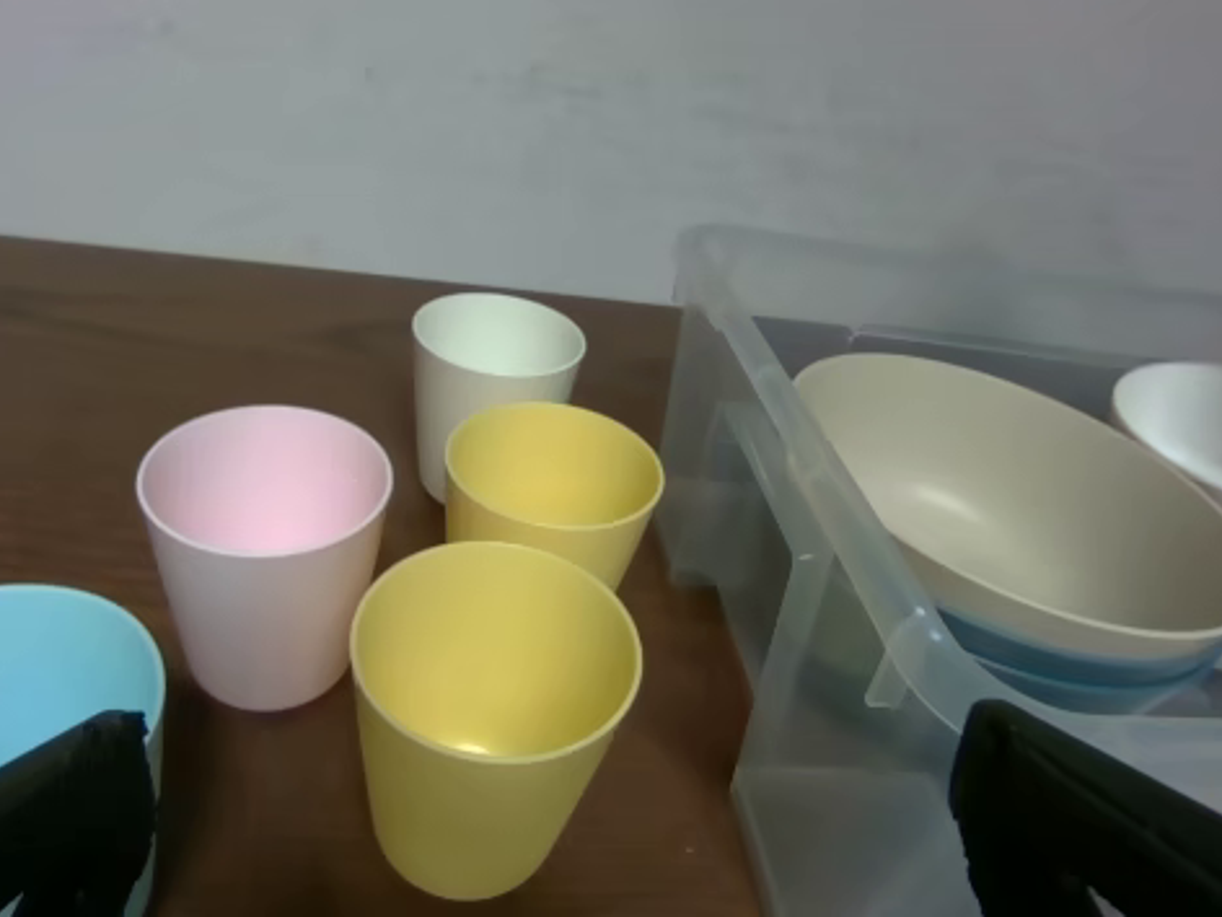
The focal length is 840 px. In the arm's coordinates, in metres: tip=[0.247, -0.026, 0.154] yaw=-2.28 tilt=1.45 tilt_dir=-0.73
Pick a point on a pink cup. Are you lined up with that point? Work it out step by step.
Pink cup: pixel (262, 480)
Going straight down, the gripper lands: below the picture
Error right in the picture ≈ -0.078 m
Error up in the picture ≈ 0.180 m
Picture right, in the arm's axes = (cos(yaw), sin(yaw)) = (cos(-2.28), sin(-2.28)) = (-0.651, -0.759)
Picture up, in the arm's axes = (-sin(yaw), cos(yaw)) = (0.759, -0.651)
Move = error right × picture right + error up × picture up = -0.078 × (-0.651, -0.759) + 0.180 × (0.759, -0.651) = (0.187, -0.058) m
New position = tip + move = (0.247, -0.026) + (0.187, -0.058) = (0.434, -0.084) m
Distance to move = √(0.187² + (-0.058)²) = 0.196 m
Lined up (within 0.02 m)? 0.196 ≥ 0.02, so no
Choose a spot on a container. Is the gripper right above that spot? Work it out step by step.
Container: pixel (868, 685)
Going straight down, the gripper lands: below the picture
Error right in the picture ≈ 0.091 m
Error up in the picture ≈ 0.075 m
Picture right, in the arm's axes = (cos(yaw), sin(yaw)) = (cos(-2.28), sin(-2.28)) = (-0.651, -0.759)
Picture up, in the arm's axes = (-sin(yaw), cos(yaw)) = (0.759, -0.651)
Move = error right × picture right + error up × picture up = 0.091 × (-0.651, -0.759) + 0.075 × (0.759, -0.651) = (-0.002, -0.118) m
New position = tip + move = (0.247, -0.026) + (-0.002, -0.118) = (0.245, -0.144) m
Distance to move = √((-0.002)² + (-0.118)²) = 0.118 m
Lined up (within 0.02 m)? 0.118 ≥ 0.02, so no
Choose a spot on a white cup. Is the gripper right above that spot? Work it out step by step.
White cup: pixel (498, 345)
Going straight down, the gripper lands: below the picture
Error right in the picture ≈ -0.002 m
Error up in the picture ≈ 0.292 m
Picture right, in the arm's axes = (cos(yaw), sin(yaw)) = (cos(-2.28), sin(-2.28)) = (-0.651, -0.759)
Picture up, in the arm's axes = (-sin(yaw), cos(yaw)) = (0.759, -0.651)
Move = error right × picture right + error up × picture up = -0.002 × (-0.651, -0.759) + 0.292 × (0.759, -0.651) = (0.223, -0.189) m
New position = tip + move = (0.247, -0.026) + (0.223, -0.189) = (0.470, -0.215) m
Distance to move = √(0.223² + (-0.189)²) = 0.292 m
Lined up (within 0.02 m)? 0.292 ≥ 0.02, so no
